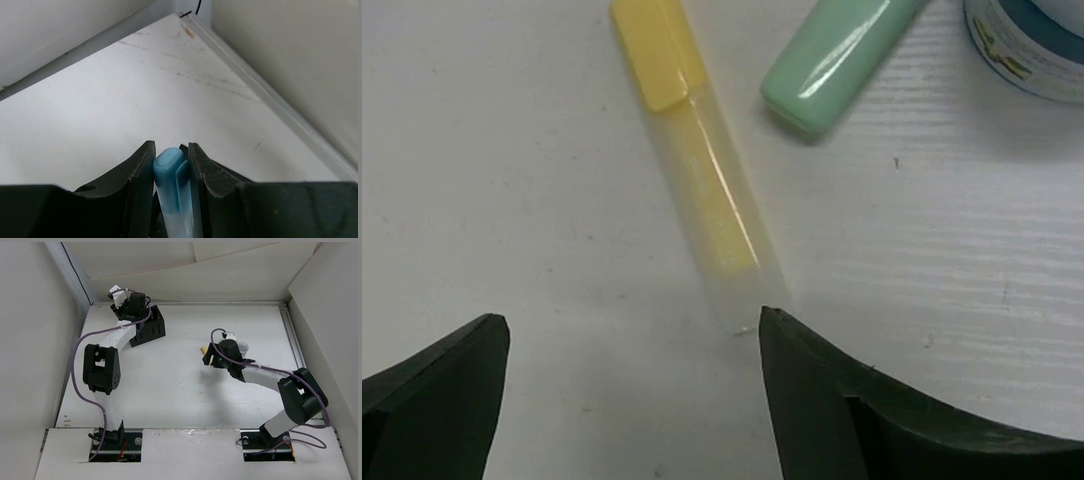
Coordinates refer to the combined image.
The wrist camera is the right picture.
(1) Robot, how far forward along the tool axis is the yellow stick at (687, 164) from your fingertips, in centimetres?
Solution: About 5.5 cm.
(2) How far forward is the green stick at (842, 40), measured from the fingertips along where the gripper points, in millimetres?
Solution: About 63 mm.
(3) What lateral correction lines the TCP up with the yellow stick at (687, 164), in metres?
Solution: 0.016 m right.
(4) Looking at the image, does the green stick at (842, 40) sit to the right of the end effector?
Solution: Yep.
